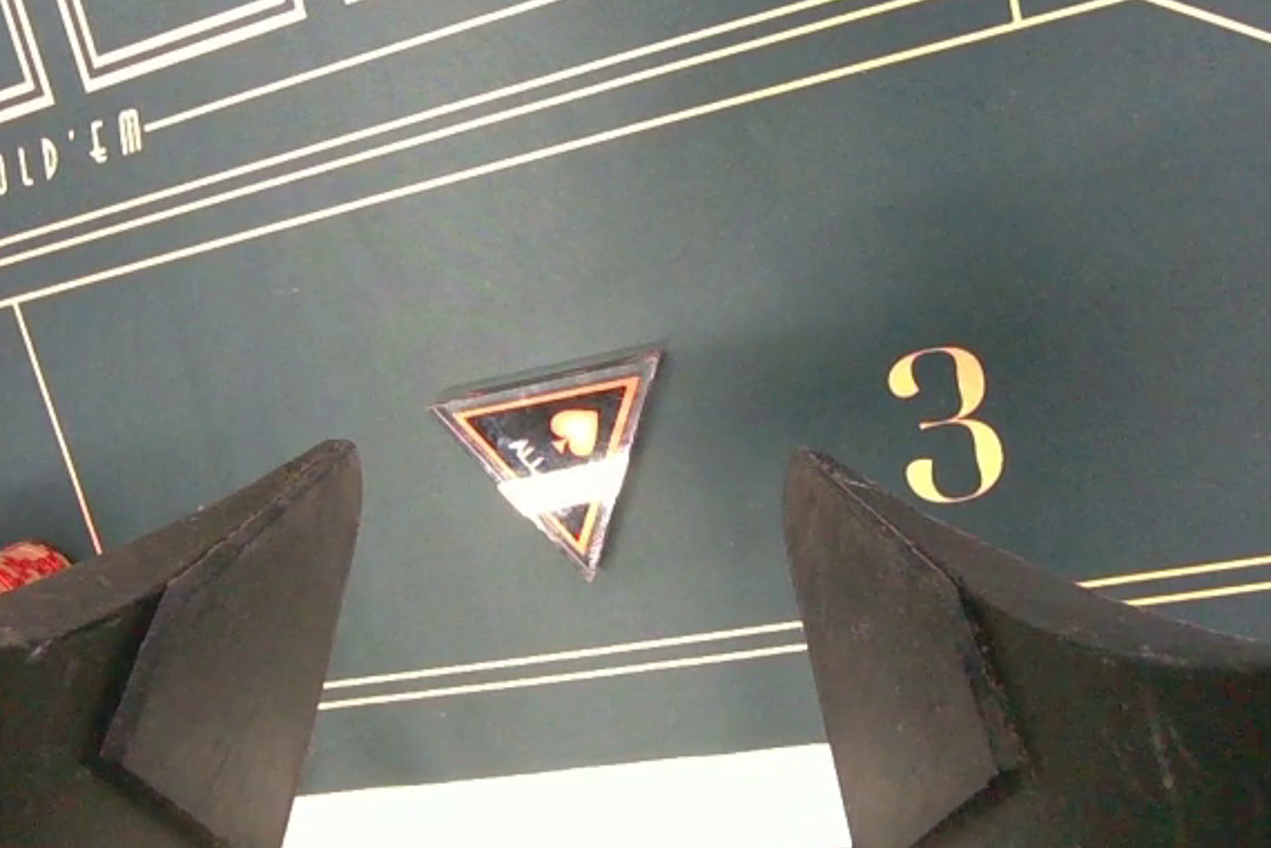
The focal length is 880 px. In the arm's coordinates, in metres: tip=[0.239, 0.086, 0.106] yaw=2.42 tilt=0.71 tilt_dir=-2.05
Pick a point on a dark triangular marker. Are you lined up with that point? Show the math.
Dark triangular marker: at (551, 434)
Going straight down, the gripper lands at: (650, 355)
Offset right in the image ≈ -0.029 m
Offset up in the image ≈ -0.024 m
Image right, in the arm's axes = (cos(yaw), sin(yaw)) = (cos(2.42), sin(2.42)) = (-0.751, 0.661)
Image up, in the arm's axes = (-sin(yaw), cos(yaw)) = (-0.661, -0.751)
Move = offset right × image right + offset up × image up = -0.029 × (-0.751, 0.661) + (-0.024) × (-0.661, -0.751) = (0.038, -0.001) m
Goal = tip + move = (0.239, 0.086) + (0.038, -0.001) = (0.277, 0.085) m
Distance to move = √(0.038² + (-0.001)²) = 0.038 m
Lined up (within 0.02 m)? 0.038 ≥ 0.02, so no
